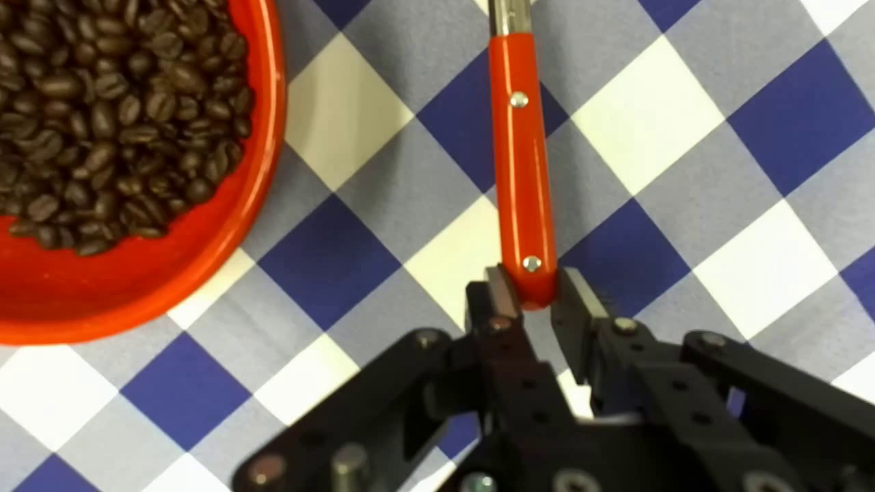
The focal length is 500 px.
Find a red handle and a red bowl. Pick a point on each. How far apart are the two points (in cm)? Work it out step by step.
Red handle: pixel (517, 117), depth ~ 16.3 cm
Red bowl: pixel (74, 299), depth ~ 16.6 cm
Offset in the image plane ~ 15.7 cm
Depth offset = 16.6 - 16.3 = 0.3 cm
Total distance = sqrt(offset in the image plane**2 + depth offset**2) = sqrt(15.7**2 + 0.3**2) = 15.7 cm
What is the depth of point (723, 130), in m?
0.193
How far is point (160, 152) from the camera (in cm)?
17.8
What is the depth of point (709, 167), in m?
0.197
